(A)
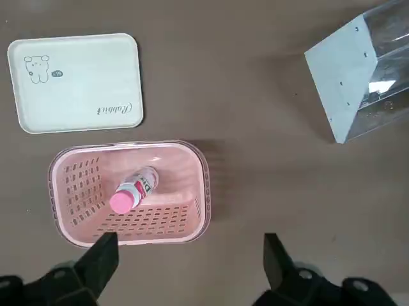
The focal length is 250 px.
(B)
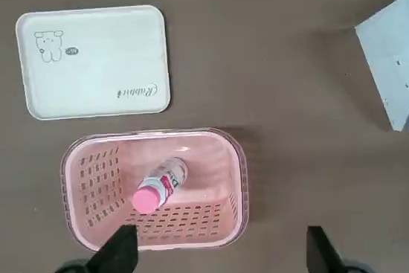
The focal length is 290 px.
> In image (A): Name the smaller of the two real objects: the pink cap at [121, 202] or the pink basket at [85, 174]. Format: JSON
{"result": "pink cap"}
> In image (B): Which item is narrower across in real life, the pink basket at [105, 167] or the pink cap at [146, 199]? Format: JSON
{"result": "pink cap"}
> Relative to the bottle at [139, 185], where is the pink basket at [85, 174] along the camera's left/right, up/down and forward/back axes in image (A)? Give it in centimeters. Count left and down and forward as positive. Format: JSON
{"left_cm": 14.0, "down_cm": -1.5, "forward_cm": 7.0}
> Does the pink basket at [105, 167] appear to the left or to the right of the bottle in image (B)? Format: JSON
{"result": "left"}
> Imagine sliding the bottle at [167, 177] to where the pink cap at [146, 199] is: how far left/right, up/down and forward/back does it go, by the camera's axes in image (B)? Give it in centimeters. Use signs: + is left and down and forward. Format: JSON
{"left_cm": 1.8, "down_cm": 2.5, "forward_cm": -6.1}
